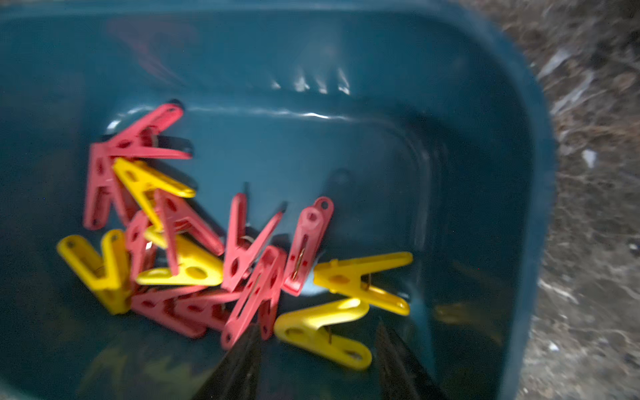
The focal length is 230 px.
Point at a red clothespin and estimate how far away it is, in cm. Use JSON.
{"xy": [314, 218], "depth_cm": 11.4}
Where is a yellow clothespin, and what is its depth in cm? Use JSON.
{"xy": [298, 329], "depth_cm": 13.7}
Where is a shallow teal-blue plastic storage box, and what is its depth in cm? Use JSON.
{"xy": [374, 104], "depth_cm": 11.4}
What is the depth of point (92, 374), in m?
0.120
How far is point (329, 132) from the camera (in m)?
0.132
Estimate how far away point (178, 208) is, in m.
0.143
